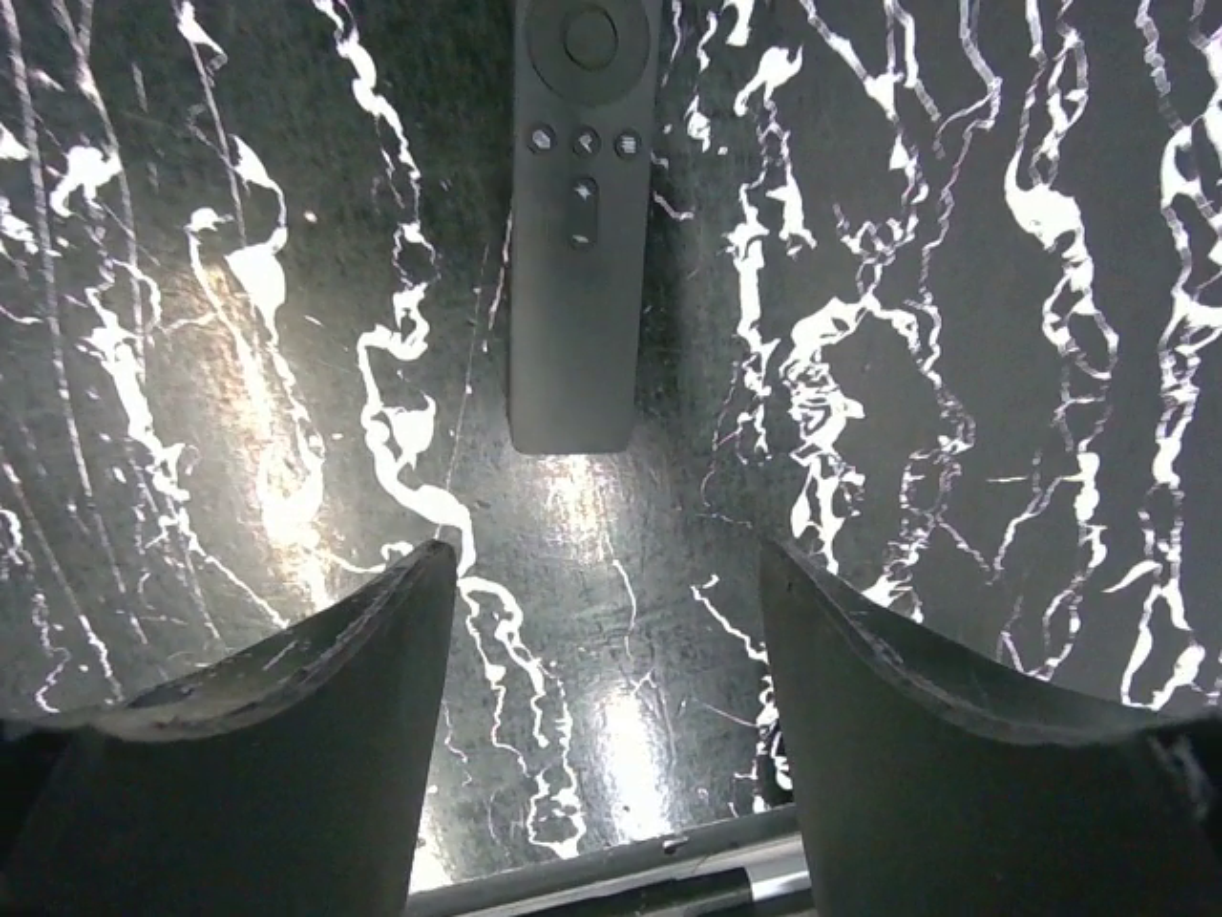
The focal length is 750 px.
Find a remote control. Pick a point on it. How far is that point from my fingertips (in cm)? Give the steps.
Where the fingertips would meet: pixel (609, 564), depth ≈ 14.9 cm
Remote control: pixel (583, 52), depth ≈ 20.5 cm
Ahead = object depth - fingertip depth = 20.5 - 14.9 = 5.6 cm
Right of the fingertips ≈ -0.8 cm
Down from the fingertips ≈ -13.3 cm
Total distance = sqrt(ahead^2 + right^2 + down^2) = sqrt(5.6^2 + (-0.8)^2 + (-13.3)^2) = 14.5 cm
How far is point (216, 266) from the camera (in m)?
0.21
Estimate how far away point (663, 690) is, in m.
0.29
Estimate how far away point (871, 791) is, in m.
0.09
